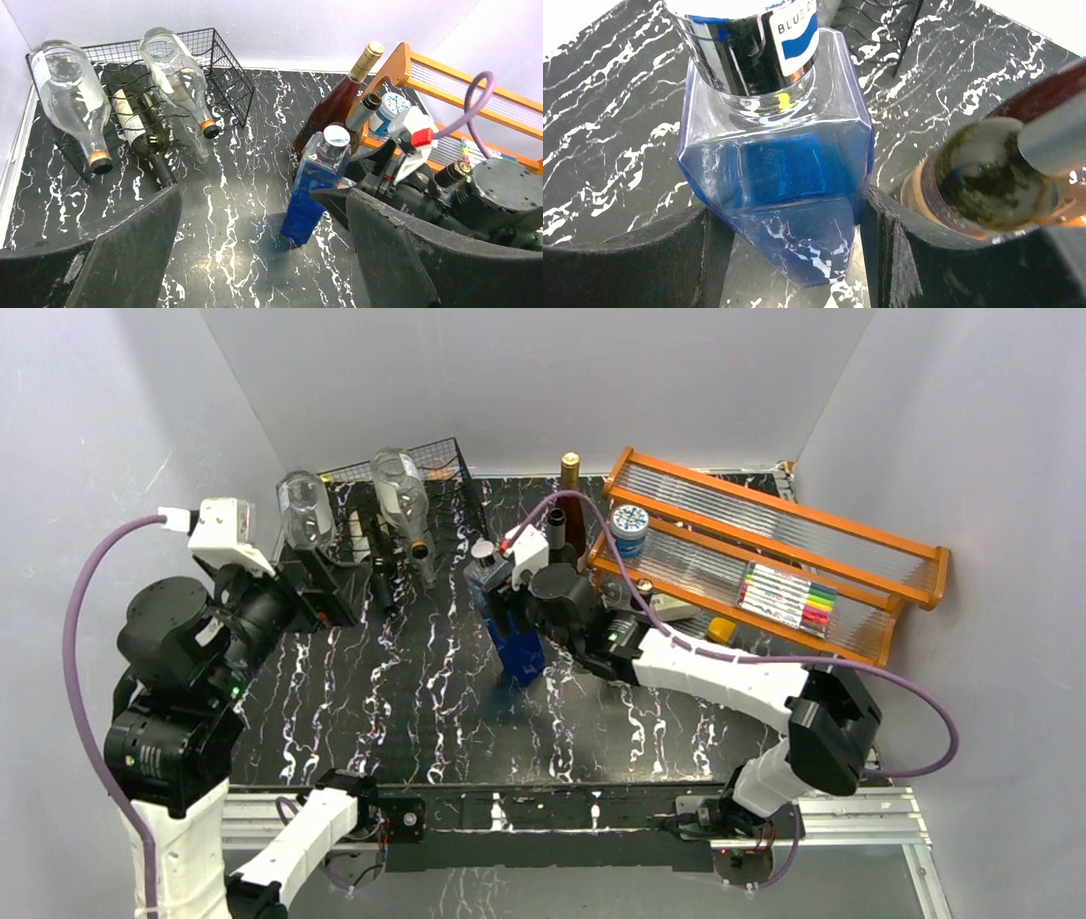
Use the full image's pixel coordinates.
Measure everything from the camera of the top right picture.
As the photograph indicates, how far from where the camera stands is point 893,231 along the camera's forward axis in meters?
0.087

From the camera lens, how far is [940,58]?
42.7 centimetres

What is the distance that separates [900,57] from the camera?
426mm

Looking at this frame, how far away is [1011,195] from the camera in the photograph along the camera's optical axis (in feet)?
0.494

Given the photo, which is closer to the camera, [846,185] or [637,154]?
[846,185]

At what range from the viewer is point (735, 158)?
8.2 centimetres

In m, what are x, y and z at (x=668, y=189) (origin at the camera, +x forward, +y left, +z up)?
(0.363, 0.192, -0.042)

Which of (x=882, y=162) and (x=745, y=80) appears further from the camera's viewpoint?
(x=882, y=162)

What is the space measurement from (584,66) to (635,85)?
0.099 meters

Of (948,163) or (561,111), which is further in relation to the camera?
(561,111)

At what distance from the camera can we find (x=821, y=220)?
11.1cm

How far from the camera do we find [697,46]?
2.41 inches

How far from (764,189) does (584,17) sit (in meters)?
0.581

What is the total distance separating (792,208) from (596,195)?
1.269 feet

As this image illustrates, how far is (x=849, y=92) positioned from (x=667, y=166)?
0.359 m

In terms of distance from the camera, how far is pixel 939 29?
0.447 metres

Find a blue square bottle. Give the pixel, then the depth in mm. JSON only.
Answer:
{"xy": [792, 167], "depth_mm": 86}

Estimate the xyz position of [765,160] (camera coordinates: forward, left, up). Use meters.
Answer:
(0.083, 0.015, -0.001)
